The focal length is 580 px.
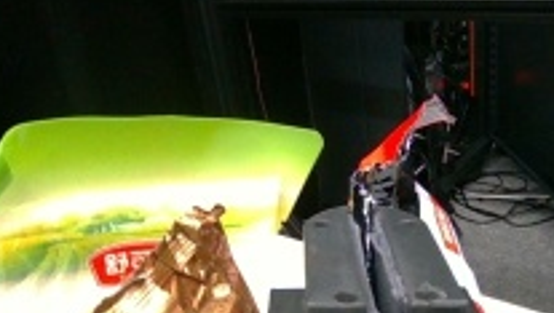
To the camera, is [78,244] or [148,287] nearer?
[148,287]

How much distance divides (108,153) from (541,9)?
891 millimetres

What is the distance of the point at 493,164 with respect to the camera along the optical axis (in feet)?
6.816

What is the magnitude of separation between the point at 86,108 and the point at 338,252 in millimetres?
1341

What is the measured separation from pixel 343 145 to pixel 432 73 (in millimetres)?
443

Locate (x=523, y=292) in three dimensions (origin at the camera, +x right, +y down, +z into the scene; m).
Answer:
(0.622, 0.343, 1.403)

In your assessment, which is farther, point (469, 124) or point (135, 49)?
point (469, 124)

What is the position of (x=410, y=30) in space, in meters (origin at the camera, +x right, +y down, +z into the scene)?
(0.397, -0.367, 1.737)

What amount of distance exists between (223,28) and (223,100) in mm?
170

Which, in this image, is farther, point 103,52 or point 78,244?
point 103,52

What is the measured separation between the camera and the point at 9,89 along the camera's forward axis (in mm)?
1220

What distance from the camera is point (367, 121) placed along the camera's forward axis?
62.54 inches

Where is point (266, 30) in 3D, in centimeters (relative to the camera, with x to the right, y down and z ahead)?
(-2.3, -30.6, 147.8)

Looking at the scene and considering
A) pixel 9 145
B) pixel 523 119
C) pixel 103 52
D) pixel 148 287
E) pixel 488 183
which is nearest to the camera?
pixel 148 287

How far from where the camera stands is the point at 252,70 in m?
1.516

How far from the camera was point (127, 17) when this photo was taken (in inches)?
55.12

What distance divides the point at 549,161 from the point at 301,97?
2.488 feet

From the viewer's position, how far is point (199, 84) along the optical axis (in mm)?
1522

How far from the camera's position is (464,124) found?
2.014 meters

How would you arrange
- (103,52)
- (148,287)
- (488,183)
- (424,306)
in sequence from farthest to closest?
(488,183) > (103,52) > (148,287) > (424,306)

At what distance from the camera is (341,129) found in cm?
162.6

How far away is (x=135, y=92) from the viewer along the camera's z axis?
56.78 inches

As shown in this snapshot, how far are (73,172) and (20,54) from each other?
1118 millimetres
